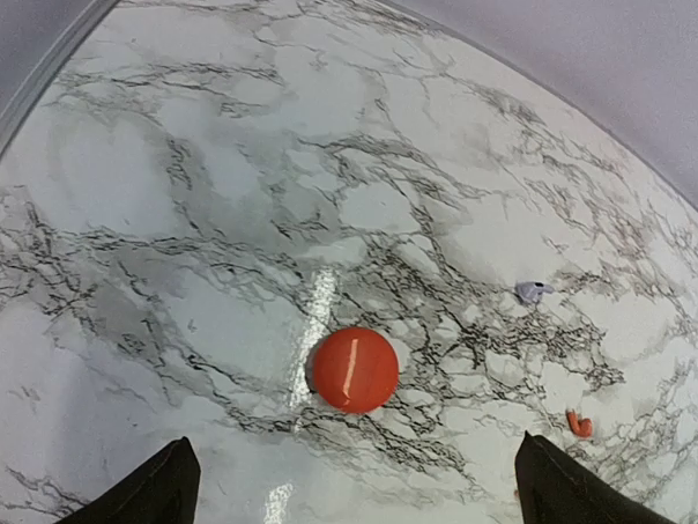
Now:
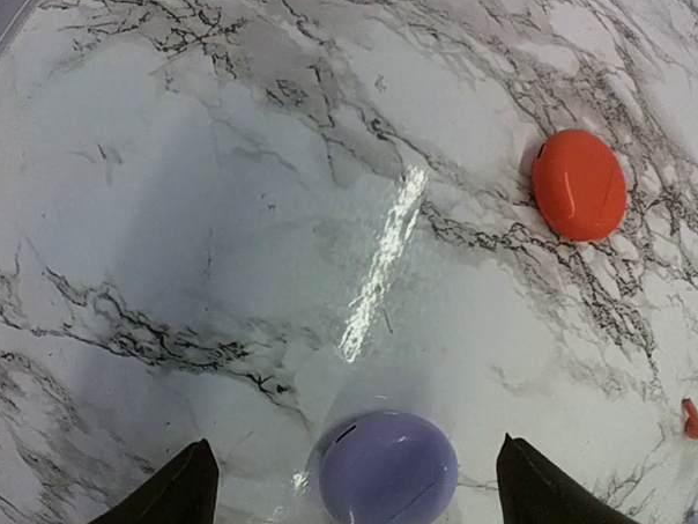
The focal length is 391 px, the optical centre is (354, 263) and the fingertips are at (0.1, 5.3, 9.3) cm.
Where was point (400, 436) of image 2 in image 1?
out of view
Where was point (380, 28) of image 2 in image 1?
[189, 275]
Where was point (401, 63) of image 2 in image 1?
[206, 303]
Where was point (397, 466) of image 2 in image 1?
out of view
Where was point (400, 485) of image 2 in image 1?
out of view
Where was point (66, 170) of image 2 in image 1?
[5, 404]
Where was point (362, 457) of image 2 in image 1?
out of view
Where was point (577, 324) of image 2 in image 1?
[373, 466]
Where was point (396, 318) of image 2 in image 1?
[226, 485]
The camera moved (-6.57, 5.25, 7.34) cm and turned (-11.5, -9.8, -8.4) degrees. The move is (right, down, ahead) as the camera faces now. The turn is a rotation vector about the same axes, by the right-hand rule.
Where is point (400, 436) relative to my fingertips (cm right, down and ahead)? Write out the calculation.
In image 1: out of view, so can't triangulate
Depth ≈ 12.4 cm
Right of the camera ≈ 1.6 cm
Down from the camera ≈ 5.9 cm
Offset = (right, down, depth) - fingertips = (1.6, 5.9, 12.4) - (0.1, 5.3, 9.3) = (1.5, 0.6, 3.1) cm
Between the fingers? no
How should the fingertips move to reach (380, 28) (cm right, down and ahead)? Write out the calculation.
In image 1: (189, 275)
Lens distortion: too large to triangulate
Depth ≈ 14.6 cm
Right of the camera ≈ 1.1 cm
Down from the camera ≈ -10.0 cm
Offset = (right, down, depth) - fingertips = (1.1, -10.0, 14.6) - (0.1, 5.3, 9.3) = (1.0, -15.3, 5.3) cm
Between the fingers? no
